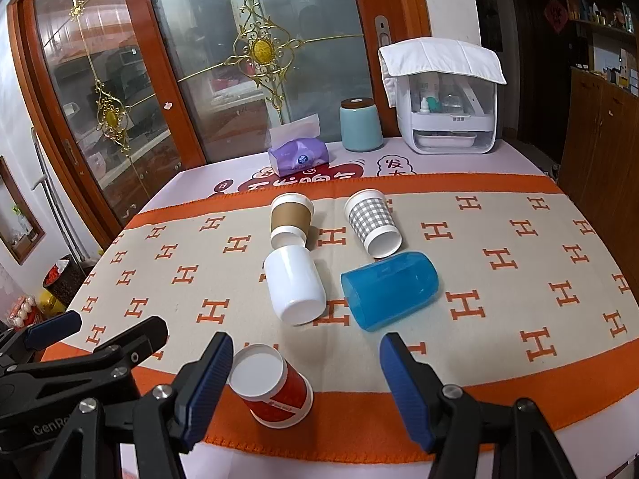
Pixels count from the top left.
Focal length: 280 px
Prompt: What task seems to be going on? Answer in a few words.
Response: Picking up or sorting cups

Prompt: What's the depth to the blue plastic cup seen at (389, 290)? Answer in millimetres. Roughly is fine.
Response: 283

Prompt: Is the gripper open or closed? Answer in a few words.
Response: It is open.

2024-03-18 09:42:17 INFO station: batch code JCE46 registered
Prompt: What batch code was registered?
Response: The batch code registered was JCE46.

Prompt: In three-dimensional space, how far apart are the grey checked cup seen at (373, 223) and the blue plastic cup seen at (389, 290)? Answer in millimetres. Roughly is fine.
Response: 118

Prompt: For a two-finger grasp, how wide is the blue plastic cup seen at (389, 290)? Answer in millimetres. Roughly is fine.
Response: 72

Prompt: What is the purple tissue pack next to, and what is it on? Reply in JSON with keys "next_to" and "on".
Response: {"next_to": "teal container", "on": "table"}

